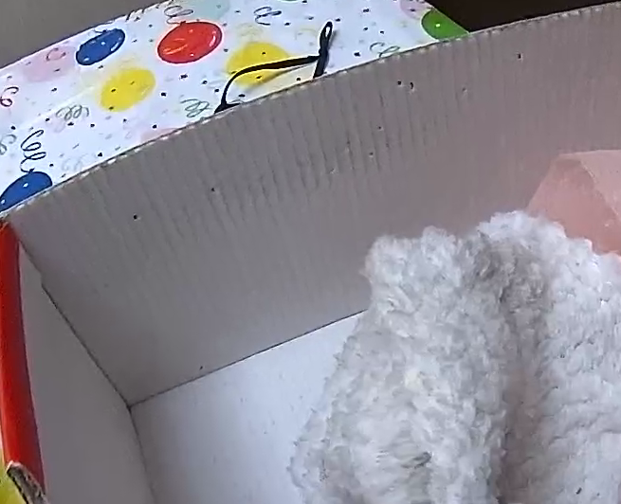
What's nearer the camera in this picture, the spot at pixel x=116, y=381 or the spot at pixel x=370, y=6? That's the spot at pixel x=116, y=381.
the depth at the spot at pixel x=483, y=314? About 13.4 centimeters.
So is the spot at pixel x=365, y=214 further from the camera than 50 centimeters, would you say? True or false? False.
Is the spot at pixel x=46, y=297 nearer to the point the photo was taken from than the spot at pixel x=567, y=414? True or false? False.
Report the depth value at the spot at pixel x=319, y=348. The spot at pixel x=319, y=348 sits about 26.4 centimeters away.
